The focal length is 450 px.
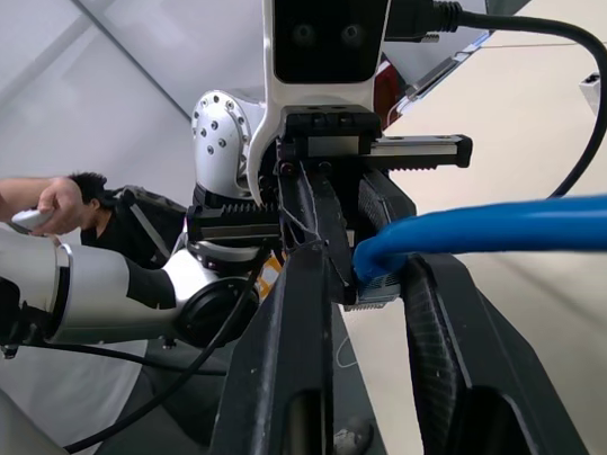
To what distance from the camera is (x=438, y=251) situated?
0.210 feet

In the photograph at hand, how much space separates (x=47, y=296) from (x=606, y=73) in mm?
330

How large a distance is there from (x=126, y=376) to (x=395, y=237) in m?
0.91

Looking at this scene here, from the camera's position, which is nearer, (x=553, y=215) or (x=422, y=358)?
(x=553, y=215)

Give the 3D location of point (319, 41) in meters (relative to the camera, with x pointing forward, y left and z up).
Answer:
(0.148, -0.005, 0.063)

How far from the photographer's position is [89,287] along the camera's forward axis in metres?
0.30

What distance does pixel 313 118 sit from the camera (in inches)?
6.10

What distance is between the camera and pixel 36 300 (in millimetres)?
284

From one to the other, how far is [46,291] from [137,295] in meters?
0.06

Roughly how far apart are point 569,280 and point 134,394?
80.9 centimetres

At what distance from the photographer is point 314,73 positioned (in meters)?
0.16

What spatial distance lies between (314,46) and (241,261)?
0.21 m

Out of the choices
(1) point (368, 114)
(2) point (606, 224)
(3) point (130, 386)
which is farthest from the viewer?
(3) point (130, 386)

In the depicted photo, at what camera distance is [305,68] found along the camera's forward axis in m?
0.16

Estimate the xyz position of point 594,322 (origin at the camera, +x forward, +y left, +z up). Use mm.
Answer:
(240, -160, -53)

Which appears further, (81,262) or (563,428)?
(81,262)

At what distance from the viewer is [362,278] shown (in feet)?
0.30

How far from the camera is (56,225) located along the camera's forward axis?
80.6 centimetres

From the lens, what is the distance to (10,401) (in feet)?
0.86

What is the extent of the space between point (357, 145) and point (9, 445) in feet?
0.81

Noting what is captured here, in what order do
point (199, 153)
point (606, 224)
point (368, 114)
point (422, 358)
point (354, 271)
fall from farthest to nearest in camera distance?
point (199, 153)
point (368, 114)
point (354, 271)
point (422, 358)
point (606, 224)

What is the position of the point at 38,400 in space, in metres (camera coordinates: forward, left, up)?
(0.735, 0.428, -0.280)

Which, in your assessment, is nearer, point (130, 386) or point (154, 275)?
point (154, 275)
